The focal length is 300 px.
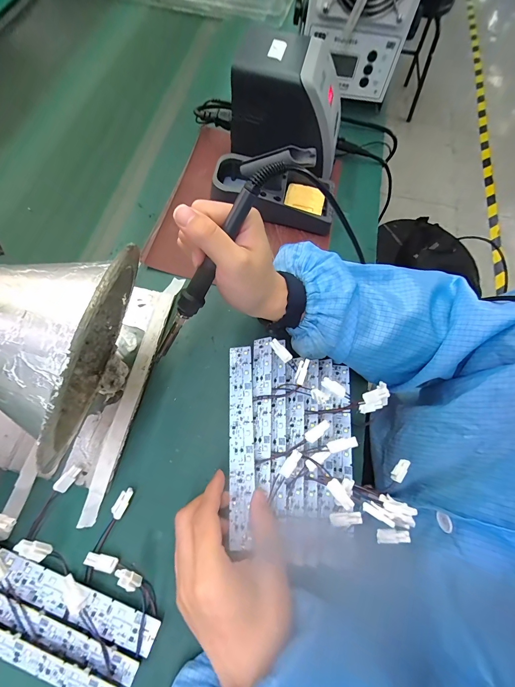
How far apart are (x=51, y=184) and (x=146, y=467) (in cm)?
41.2

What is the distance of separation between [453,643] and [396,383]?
239 millimetres

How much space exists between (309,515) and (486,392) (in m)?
0.198

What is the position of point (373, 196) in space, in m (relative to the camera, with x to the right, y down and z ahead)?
(0.185, -0.234, 0.481)

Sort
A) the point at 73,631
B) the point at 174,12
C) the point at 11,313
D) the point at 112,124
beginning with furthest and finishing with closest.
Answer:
the point at 174,12, the point at 112,124, the point at 73,631, the point at 11,313

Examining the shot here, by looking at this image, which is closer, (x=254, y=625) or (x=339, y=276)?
(x=254, y=625)

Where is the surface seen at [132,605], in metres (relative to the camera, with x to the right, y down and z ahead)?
(-0.105, 0.221, 0.254)

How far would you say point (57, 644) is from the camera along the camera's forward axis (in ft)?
0.775

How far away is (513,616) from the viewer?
22.6 centimetres

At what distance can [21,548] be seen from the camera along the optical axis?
231 mm

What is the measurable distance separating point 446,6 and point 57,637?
2.430m

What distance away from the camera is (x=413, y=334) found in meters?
0.313

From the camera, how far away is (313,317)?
0.947 feet

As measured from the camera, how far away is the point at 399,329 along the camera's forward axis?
1.008 ft

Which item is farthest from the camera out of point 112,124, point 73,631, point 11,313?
point 112,124

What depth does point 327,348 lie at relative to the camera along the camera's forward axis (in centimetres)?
29.4

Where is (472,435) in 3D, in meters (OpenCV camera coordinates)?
(0.207, 0.088, 0.290)

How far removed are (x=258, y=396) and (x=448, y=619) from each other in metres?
0.267

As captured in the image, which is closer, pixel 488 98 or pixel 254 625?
pixel 254 625

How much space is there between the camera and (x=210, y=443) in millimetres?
315

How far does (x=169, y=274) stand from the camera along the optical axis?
0.384 meters

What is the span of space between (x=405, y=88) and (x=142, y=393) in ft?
9.355

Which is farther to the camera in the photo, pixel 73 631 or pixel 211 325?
pixel 211 325
